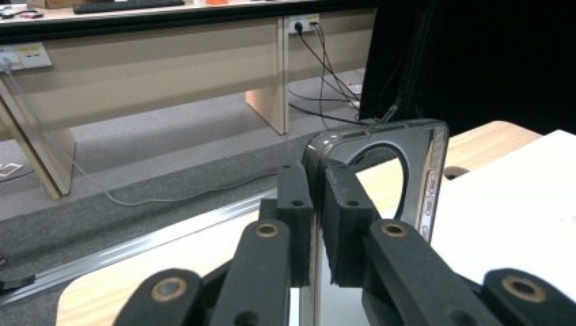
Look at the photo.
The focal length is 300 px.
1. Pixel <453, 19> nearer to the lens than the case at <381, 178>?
no
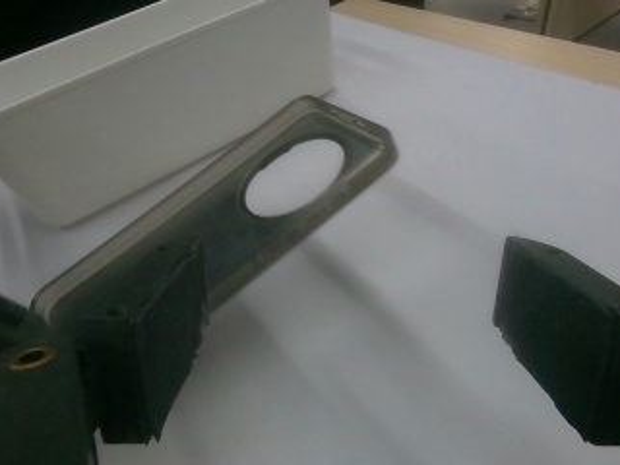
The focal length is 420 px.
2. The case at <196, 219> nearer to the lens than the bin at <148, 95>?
yes
